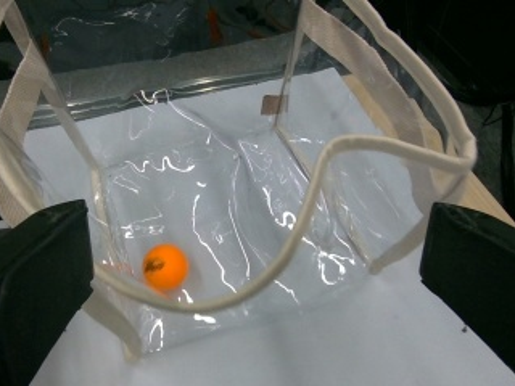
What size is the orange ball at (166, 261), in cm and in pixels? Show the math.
Real span ≈ 4.0 cm
Edge pixels: (166, 245), (166, 290)
Span in pixels = 290 - 245 = 45 px
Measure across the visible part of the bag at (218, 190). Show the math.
Real span ≈ 27.7 cm
Edge pixels: (218, 47), (218, 332)
Span in pixels = 332 - 47 = 285 px
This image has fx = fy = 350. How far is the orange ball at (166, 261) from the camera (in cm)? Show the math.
Depth = focal length × real span / span in pixels = 350 × 4.0 / 45 = 31.1 cm
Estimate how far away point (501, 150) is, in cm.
127.2
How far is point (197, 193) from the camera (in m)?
0.376
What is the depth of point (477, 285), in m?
0.075
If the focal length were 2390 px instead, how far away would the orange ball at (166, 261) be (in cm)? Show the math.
Depth = focal length × real span / span in pixels = 2390 × 4.0 / 45 = 212.4 cm
